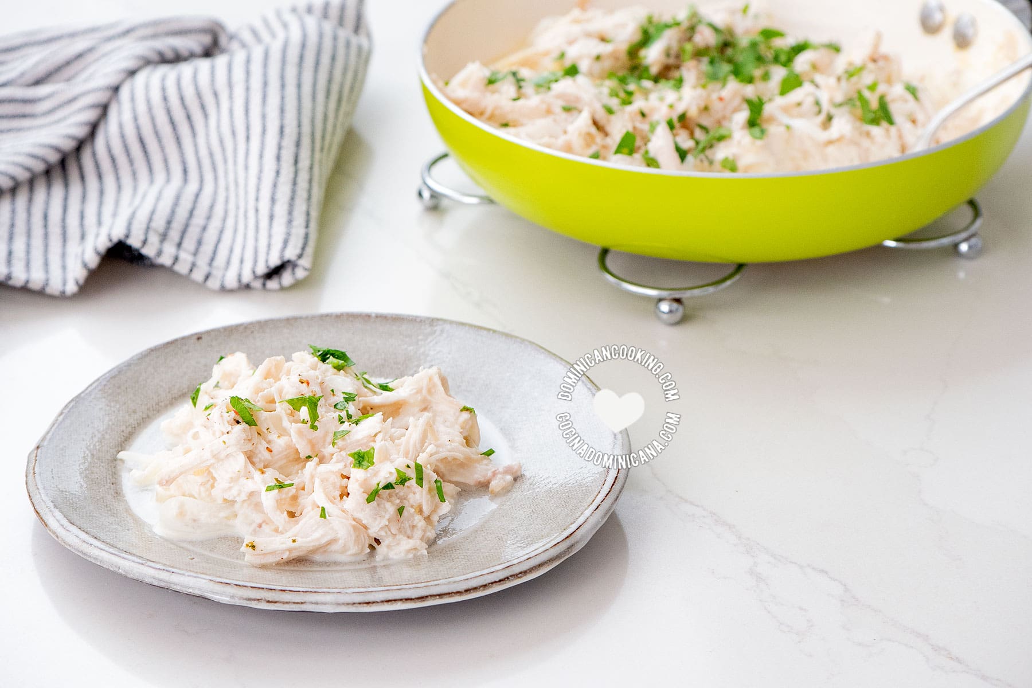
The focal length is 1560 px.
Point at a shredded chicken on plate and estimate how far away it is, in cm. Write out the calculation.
Position in the image: (317, 458)
Edges: (128, 464), (518, 464)
Size in pixels = 518 - 128 = 390 px
Actual size ≈ 14.0 cm
Depth = focal length * actual size / size in pixels = 1560 * 14.0 / 390 = 56.0 cm
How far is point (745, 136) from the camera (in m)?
0.703
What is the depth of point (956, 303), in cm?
71.7
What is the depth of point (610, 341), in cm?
69.7
